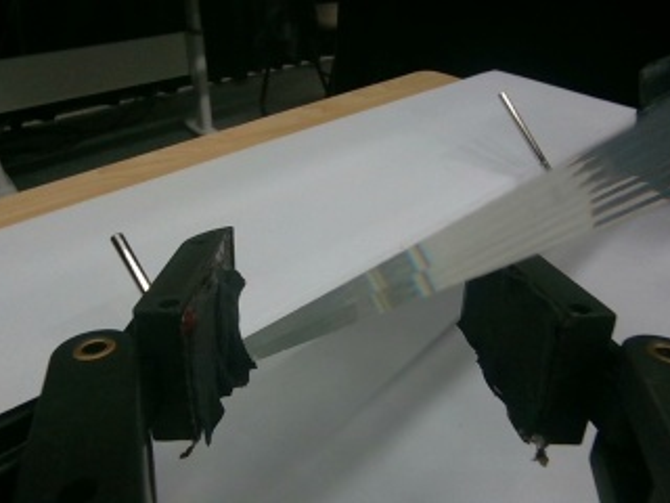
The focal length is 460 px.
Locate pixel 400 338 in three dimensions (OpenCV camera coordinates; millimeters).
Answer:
(32, 43, 226)

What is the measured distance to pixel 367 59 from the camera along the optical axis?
1.423 metres

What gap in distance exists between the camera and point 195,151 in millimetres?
412

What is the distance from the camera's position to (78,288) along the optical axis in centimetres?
23.8

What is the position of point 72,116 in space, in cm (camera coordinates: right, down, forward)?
(-112.2, -57.7, 187.1)

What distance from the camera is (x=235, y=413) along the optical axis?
0.186 meters

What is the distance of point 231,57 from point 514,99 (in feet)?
6.270

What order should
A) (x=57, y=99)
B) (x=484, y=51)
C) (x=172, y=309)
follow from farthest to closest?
1. (x=57, y=99)
2. (x=484, y=51)
3. (x=172, y=309)

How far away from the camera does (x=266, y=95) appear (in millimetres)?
2085

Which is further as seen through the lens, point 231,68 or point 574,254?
point 231,68

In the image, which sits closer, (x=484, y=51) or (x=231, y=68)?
(x=484, y=51)

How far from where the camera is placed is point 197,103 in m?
1.750

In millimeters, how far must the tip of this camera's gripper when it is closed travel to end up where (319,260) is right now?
158

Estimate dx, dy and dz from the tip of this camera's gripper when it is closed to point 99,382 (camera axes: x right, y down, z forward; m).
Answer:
(-0.035, 0.016, -0.052)

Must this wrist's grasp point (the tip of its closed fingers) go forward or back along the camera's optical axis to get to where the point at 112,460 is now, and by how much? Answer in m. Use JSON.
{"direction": "back", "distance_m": 0.064}

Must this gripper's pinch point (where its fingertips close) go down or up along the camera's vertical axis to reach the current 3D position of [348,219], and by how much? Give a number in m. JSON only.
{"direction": "up", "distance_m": 0.024}

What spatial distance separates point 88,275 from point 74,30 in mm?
1686

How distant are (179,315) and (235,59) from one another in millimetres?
2333

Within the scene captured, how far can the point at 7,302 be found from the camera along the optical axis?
0.225m

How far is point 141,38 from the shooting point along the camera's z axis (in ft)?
5.251

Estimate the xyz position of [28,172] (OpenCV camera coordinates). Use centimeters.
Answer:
(-107.4, -27.5, 152.4)

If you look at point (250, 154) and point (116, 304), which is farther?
point (250, 154)

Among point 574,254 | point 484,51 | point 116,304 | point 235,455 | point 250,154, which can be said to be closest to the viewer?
point 235,455

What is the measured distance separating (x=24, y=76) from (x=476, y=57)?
4.470 ft

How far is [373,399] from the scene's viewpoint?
0.197 meters
